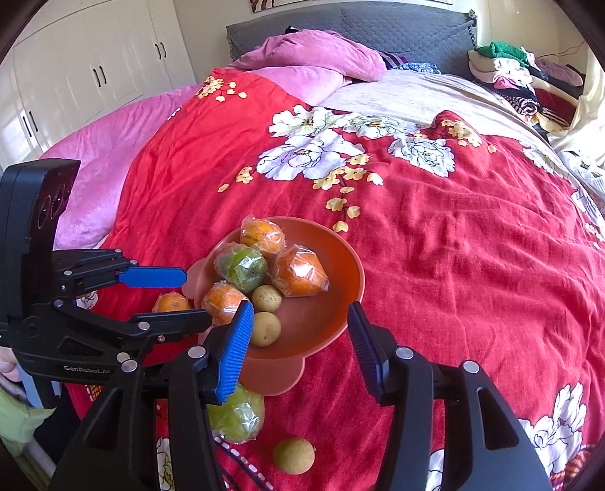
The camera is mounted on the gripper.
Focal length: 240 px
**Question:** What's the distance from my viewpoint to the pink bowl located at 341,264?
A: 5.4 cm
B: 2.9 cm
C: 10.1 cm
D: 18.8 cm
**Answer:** D

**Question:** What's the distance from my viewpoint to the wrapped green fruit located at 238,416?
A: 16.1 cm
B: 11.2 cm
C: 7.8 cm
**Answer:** B

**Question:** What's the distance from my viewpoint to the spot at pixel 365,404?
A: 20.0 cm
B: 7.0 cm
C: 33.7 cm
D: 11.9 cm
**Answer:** D

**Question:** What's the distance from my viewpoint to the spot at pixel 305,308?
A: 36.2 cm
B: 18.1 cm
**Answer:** B

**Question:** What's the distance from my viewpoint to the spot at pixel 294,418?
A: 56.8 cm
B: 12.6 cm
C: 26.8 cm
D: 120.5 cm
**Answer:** B

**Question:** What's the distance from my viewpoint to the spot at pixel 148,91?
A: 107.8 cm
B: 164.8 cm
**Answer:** B

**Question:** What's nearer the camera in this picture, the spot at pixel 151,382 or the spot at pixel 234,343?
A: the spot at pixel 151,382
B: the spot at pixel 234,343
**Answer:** A

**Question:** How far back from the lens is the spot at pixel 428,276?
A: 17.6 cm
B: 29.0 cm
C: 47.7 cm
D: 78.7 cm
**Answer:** A

